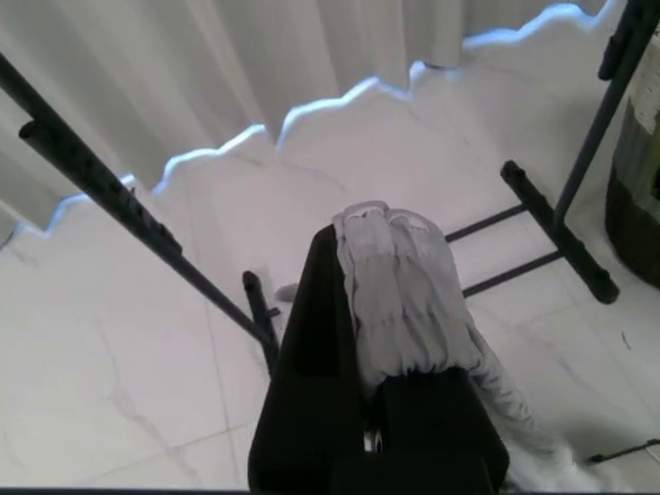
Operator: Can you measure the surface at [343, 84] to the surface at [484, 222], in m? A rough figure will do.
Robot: 0.59 meters
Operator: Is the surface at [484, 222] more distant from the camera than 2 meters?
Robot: no
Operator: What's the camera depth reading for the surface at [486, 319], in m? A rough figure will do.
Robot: 0.98 meters
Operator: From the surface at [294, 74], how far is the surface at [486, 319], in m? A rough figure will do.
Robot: 0.83 meters
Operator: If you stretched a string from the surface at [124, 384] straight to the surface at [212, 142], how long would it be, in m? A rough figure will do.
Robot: 0.73 meters
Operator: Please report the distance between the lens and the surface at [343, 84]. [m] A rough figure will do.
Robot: 1.32 meters
